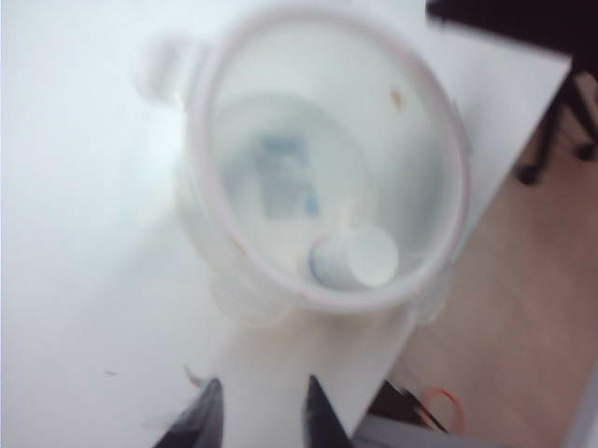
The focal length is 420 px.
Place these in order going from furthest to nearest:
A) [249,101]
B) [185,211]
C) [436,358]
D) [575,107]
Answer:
[575,107] > [436,358] > [249,101] > [185,211]

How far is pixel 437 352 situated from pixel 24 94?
1199mm

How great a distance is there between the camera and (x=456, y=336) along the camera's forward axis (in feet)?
4.110

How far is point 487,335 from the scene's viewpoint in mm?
1302

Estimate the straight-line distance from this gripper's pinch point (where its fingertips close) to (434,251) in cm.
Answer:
15.8

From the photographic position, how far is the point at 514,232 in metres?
1.447

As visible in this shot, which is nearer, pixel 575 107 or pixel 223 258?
pixel 223 258

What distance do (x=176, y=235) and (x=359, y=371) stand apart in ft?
0.495

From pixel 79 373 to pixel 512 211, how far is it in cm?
149.6

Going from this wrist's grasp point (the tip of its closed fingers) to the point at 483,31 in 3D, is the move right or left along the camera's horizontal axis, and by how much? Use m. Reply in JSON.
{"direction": "right", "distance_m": 0.090}

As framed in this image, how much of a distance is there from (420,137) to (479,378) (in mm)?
1207

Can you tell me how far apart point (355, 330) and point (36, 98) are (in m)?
0.235

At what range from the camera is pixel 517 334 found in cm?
135.4

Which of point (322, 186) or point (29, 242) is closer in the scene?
point (29, 242)

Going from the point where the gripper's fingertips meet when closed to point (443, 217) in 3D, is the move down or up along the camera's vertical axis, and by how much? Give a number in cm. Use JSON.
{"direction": "up", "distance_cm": 4.3}

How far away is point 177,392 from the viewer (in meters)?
0.239

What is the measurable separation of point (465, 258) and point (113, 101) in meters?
1.258

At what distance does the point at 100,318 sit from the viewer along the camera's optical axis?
0.227m

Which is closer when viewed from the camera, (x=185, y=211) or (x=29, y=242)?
(x=29, y=242)

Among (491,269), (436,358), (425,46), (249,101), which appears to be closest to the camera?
(249,101)

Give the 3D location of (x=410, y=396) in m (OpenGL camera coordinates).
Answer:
(0.269, -0.444, -1.105)

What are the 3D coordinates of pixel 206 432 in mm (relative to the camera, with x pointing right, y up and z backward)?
(-19, -38, -79)

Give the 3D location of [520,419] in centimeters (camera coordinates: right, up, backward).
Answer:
(64.2, -58.5, -128.0)

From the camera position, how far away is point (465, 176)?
0.788 ft

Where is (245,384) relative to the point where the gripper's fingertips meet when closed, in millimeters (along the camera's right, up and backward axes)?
(-28, -57, -160)

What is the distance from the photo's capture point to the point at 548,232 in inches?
59.97

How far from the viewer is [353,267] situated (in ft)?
0.708
